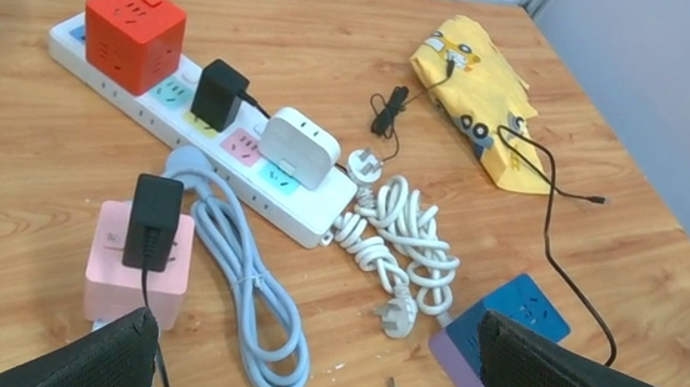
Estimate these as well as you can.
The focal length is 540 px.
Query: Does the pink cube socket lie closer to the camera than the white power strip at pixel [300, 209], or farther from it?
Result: Closer
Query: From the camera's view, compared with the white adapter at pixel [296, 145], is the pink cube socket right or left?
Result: Left
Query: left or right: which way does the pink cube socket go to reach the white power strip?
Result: Right
